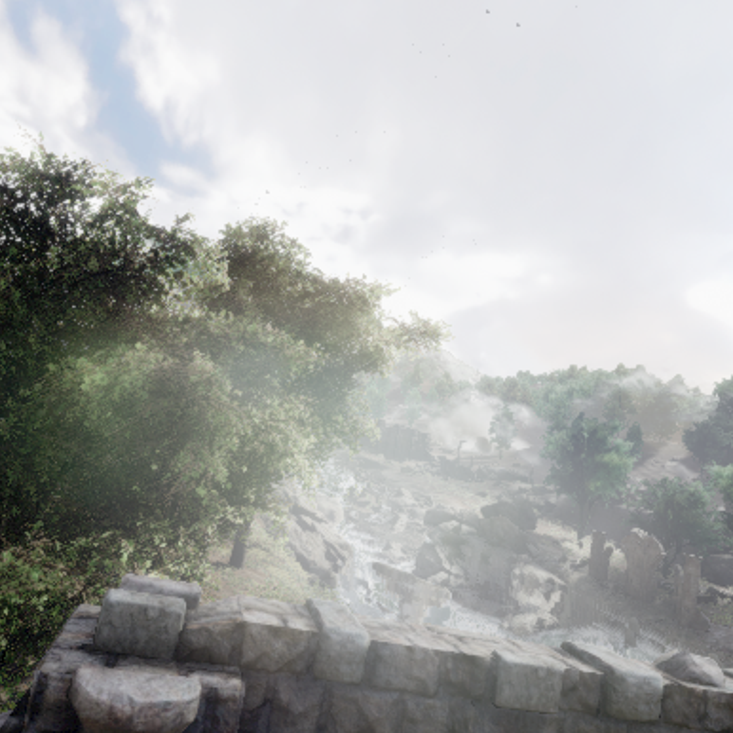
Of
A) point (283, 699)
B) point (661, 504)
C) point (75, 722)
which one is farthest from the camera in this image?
point (661, 504)

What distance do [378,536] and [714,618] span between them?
30.2 meters

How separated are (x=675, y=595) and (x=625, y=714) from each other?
145 ft

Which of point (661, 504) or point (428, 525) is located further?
point (428, 525)

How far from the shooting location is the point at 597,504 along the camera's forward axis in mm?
77336

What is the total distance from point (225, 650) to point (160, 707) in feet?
2.48

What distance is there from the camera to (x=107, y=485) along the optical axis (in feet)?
29.7

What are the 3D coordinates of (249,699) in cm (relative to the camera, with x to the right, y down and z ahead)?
(-83, 238, 433)

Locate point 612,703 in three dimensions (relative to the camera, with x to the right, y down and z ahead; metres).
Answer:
(1.97, 2.71, 4.88)

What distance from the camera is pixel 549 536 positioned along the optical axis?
202ft

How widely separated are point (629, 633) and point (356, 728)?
43.6m

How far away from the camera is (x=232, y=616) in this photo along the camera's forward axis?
4499 mm

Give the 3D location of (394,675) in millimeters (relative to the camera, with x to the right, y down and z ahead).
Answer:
(205, 2335, 4588)

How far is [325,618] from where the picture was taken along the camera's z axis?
4.66 meters

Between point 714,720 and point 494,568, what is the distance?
157 feet

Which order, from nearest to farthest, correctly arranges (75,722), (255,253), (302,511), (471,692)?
1. (75,722)
2. (471,692)
3. (255,253)
4. (302,511)

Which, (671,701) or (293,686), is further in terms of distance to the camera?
(671,701)

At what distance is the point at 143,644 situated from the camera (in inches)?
164

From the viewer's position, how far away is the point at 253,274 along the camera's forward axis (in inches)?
817

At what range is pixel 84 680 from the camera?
12.2 ft

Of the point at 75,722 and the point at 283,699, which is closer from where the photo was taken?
the point at 75,722

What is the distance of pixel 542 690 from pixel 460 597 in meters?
46.2

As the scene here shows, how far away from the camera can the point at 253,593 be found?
18.4 metres
